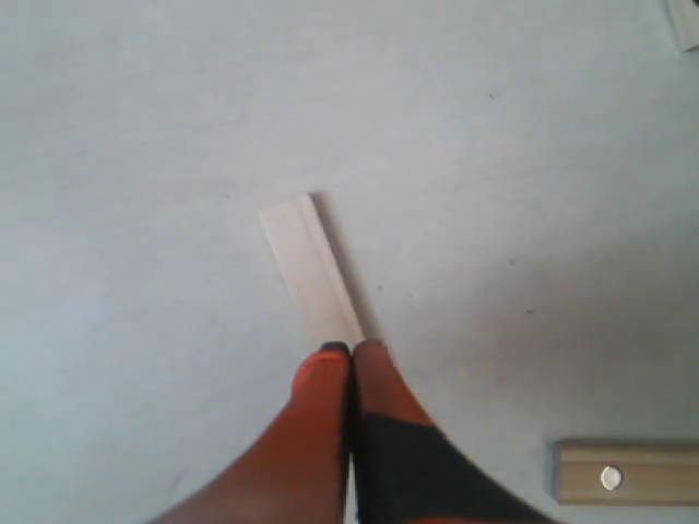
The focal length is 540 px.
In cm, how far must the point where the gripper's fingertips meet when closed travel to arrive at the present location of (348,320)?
6.3

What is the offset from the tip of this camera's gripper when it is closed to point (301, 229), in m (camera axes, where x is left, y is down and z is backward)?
(0.017, -0.035, -0.064)

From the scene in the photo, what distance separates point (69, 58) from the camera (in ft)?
0.59

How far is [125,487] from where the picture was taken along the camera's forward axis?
172 millimetres

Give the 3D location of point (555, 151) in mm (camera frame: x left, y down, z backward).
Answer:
(-75, -31, -197)

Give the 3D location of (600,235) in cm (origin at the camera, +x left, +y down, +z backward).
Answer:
(-9.1, -0.1, -19.5)

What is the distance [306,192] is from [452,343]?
0.239ft

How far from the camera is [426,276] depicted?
0.616ft

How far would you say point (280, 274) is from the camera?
182 millimetres

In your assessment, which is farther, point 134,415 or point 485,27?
point 485,27

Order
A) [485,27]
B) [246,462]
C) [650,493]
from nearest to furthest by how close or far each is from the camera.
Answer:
[246,462] → [650,493] → [485,27]

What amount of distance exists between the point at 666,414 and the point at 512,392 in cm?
5.6

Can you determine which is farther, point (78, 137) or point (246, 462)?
point (78, 137)

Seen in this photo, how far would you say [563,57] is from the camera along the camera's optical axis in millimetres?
200

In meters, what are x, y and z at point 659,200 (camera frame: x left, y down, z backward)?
(-0.114, -0.014, -0.199)

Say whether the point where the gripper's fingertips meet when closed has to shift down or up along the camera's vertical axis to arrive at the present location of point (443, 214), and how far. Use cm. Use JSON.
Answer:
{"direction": "up", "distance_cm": 4.0}

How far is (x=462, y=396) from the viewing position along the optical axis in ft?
0.61

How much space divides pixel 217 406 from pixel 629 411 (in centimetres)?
14.2

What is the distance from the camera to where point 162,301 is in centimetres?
17.8

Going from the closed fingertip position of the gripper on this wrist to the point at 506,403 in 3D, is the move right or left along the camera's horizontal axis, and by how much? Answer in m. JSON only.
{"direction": "right", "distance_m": 0.053}

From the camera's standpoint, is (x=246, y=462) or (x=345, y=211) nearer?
(x=246, y=462)

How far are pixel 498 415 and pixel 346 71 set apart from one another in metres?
0.13

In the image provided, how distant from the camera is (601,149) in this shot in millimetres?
198

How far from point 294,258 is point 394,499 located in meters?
0.12

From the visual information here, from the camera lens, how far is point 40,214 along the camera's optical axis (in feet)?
0.58

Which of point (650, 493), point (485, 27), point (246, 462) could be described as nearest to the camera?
point (246, 462)

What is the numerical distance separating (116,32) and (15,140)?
0.05 meters
